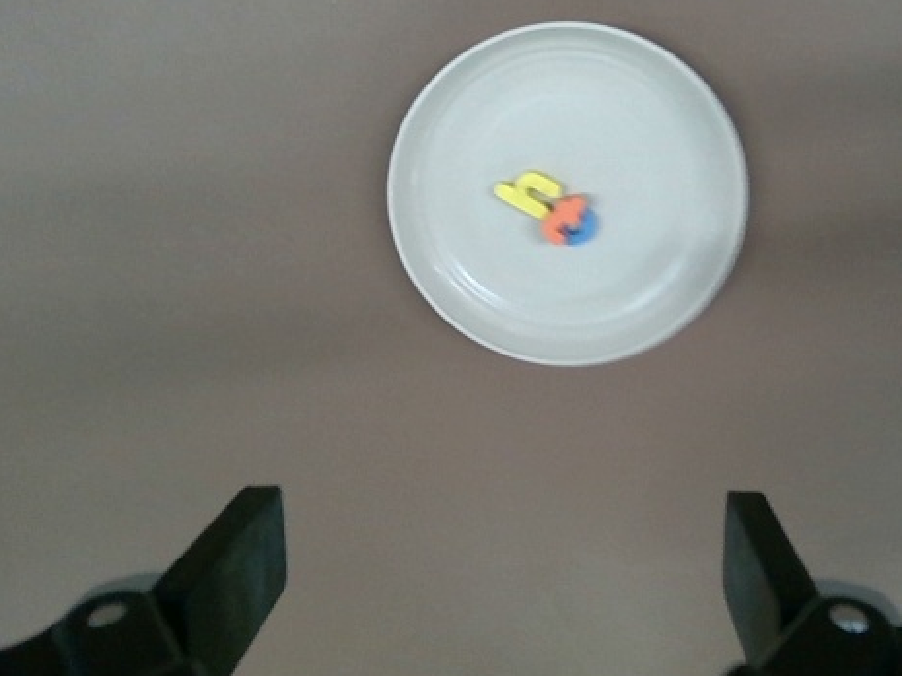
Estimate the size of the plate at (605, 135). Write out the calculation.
Actual span ≈ 19.9 cm
Edge pixels: (387, 194), (747, 194)
Span in the image = 747 - 387 = 360 px
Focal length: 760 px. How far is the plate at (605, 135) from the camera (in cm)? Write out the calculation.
Depth = focal length · actual span / span in the image = 760 · 19.9 / 360 = 42.0 cm
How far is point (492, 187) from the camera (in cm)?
43.7
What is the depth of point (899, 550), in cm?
51.3
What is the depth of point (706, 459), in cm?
49.5
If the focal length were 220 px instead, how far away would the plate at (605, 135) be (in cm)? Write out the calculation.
Depth = focal length · actual span / span in the image = 220 · 19.9 / 360 = 12.2 cm
